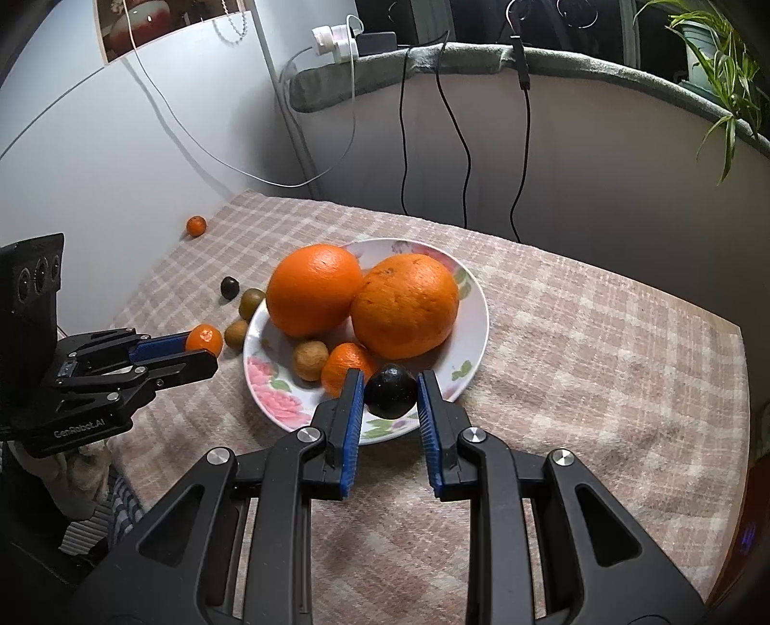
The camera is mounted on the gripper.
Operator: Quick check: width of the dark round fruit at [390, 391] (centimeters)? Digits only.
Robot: 2.3
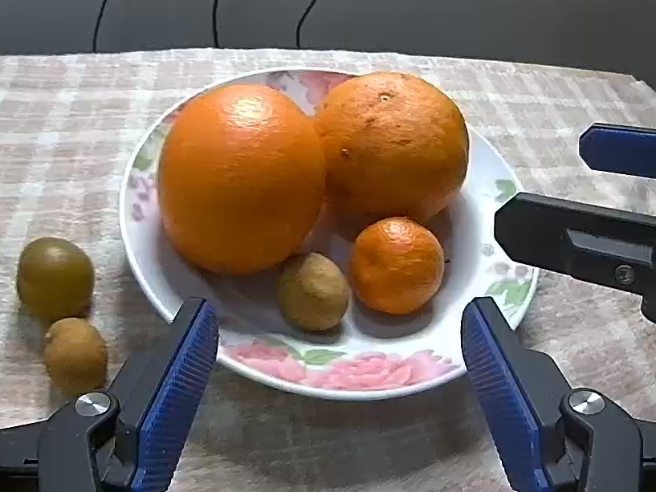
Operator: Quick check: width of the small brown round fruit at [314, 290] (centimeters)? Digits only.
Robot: 2.8
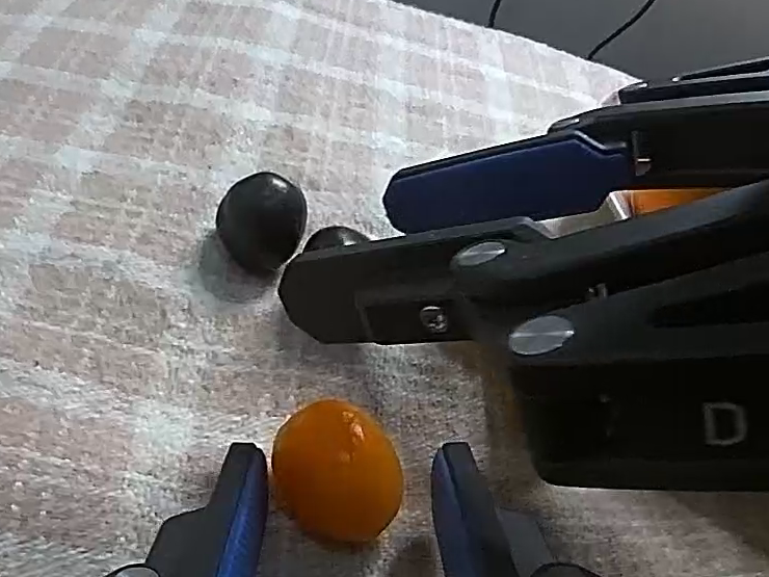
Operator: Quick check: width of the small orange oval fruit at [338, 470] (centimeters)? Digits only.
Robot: 2.9
